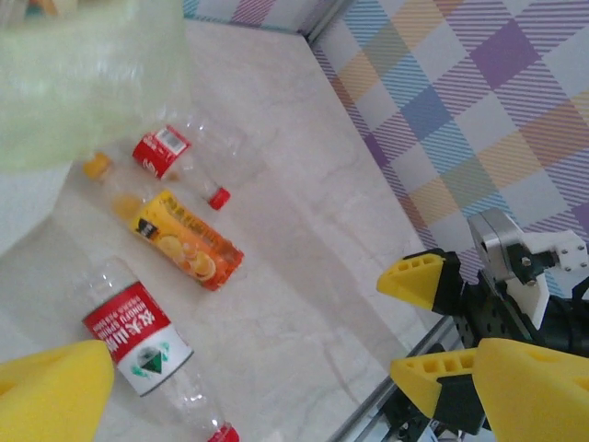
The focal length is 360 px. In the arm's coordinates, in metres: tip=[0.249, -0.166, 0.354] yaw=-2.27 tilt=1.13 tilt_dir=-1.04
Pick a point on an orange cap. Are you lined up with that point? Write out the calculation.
Orange cap: at (93, 168)
Where the gripper would land if lowered vertically: (81, 425)
Offset right in the image ≈ -0.061 m (measured parallel to the ground, though from here the point appears right of the landing spot)
Offset up in the image ≈ 0.243 m
Image right, in the arm's axes = (cos(yaw), sin(yaw)) = (cos(-2.27), sin(-2.27)) = (-0.644, -0.765)
Image up, in the arm's axes = (-sin(yaw), cos(yaw)) = (0.765, -0.644)
Move = offset right × image right + offset up × image up = -0.061 × (-0.644, -0.765) + 0.243 × (0.765, -0.644) = (0.225, -0.110) m
Goal = tip + move = (0.249, -0.166) + (0.225, -0.110) = (0.474, -0.276) m
Length of the move = √(0.225² + (-0.110)²) = 0.250 m
Lined up (within 0.02 m)? 0.250 ≥ 0.02, so no
